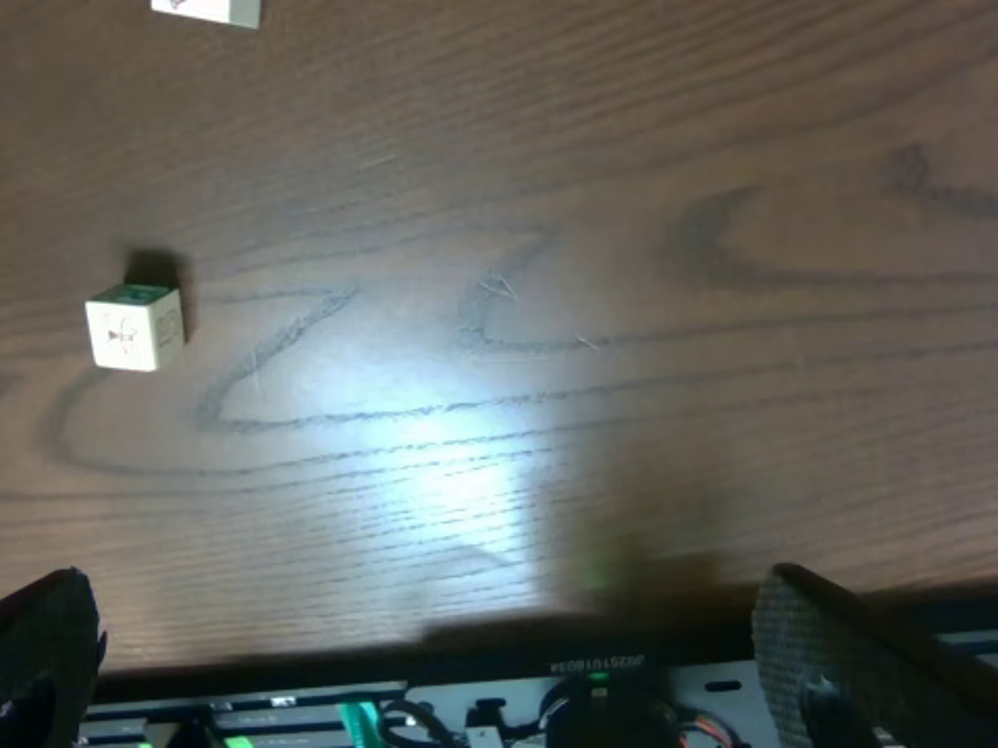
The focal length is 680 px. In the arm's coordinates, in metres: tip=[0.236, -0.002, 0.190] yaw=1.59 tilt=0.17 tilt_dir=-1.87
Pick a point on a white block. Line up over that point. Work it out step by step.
White block: at (134, 312)
Where the gripper would land: (495, 276)
Gap right in the picture ≈ -0.150 m
Gap up in the picture ≈ -0.015 m
Picture right, in the arm's axes = (cos(yaw), sin(yaw)) = (cos(1.59), sin(1.59)) = (-0.019, 1.000)
Picture up, in the arm's axes = (-sin(yaw), cos(yaw)) = (-1.000, -0.019)
Move = gap right × picture right + gap up × picture up = -0.150 × (-0.019, 1.000) + (-0.015) × (-1.000, -0.019) = (0.018, -0.150) m
Target = tip + move = (0.236, -0.002) + (0.018, -0.150) = (0.254, -0.152) m
Length of the move = √(0.018² + (-0.150)²) = 0.151 m
Already lined up (within 0.02 m)? 0.151 ≥ 0.02, so no
